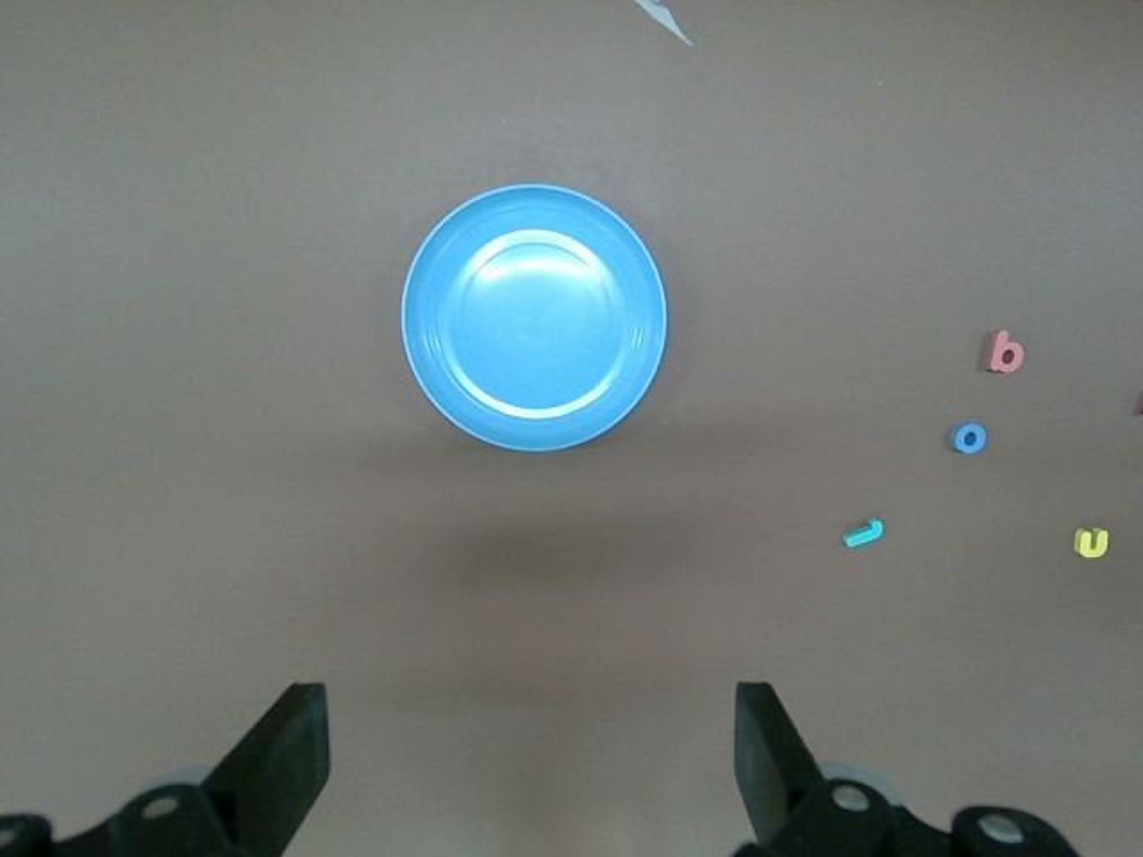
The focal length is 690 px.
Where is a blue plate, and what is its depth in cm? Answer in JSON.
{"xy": [533, 313], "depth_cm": 53.2}
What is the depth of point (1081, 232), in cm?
53.6
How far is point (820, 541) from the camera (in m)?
0.581
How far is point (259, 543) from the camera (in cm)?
56.8
